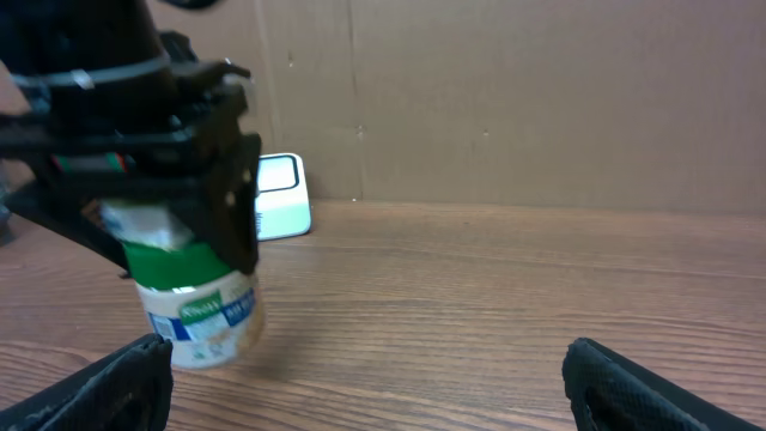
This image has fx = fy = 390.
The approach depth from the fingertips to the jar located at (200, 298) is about 101 mm.
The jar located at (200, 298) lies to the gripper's left.
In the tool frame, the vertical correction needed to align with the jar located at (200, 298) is 59 mm down.
